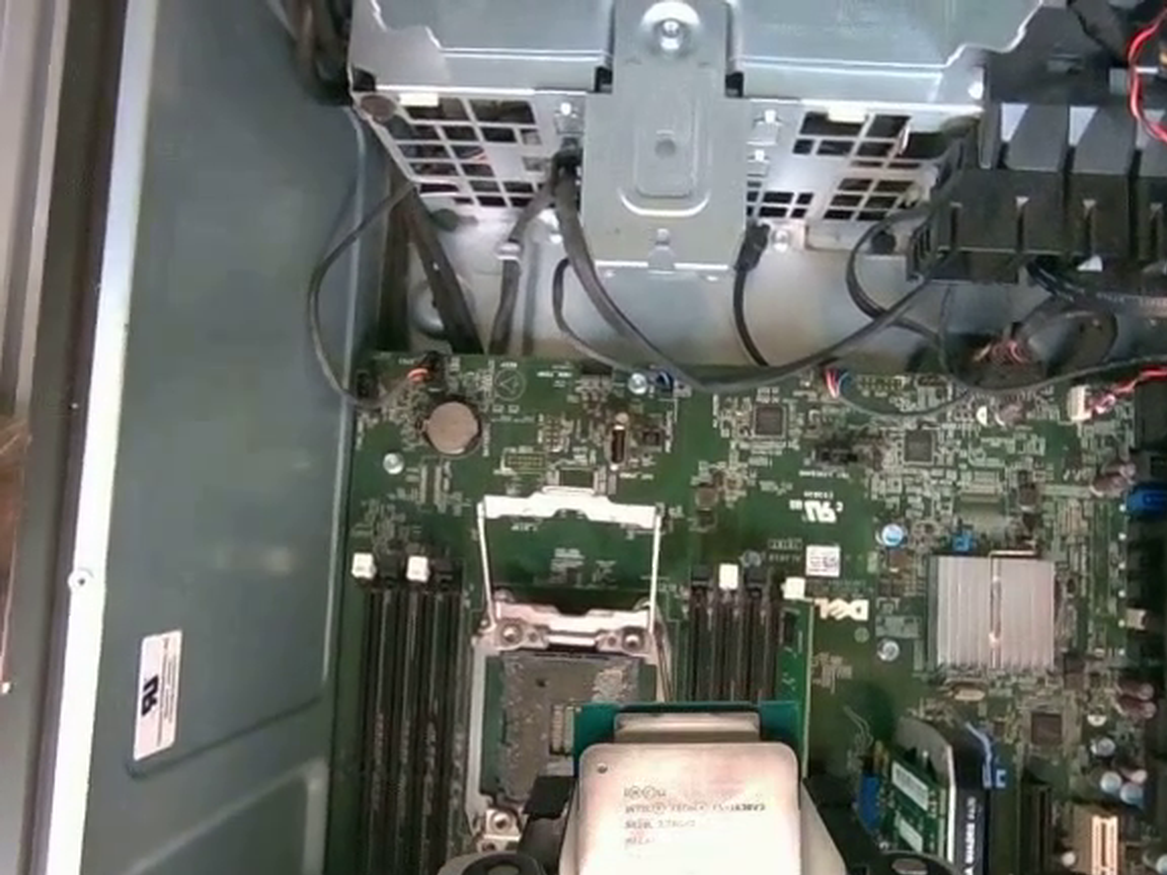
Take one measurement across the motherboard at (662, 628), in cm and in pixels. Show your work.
Actual size ≈ 30.3 cm
Opposite edges: (343, 616), (1128, 646)
Size in pixels = sqrt((1128 - 343)^2 + (646 - 616)^2) = 786 px
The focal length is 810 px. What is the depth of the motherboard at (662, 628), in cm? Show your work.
Distance from the camera = focal length * actual size / size in pixels = 810 * 30.3 / 786 = 31.2 cm
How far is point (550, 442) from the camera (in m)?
0.315
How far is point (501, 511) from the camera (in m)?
0.294
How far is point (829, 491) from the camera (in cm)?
31.2
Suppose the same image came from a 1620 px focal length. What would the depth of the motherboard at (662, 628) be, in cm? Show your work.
Distance from the camera = focal length * actual size / size in pixels = 1620 * 30.3 / 786 = 62.5 cm
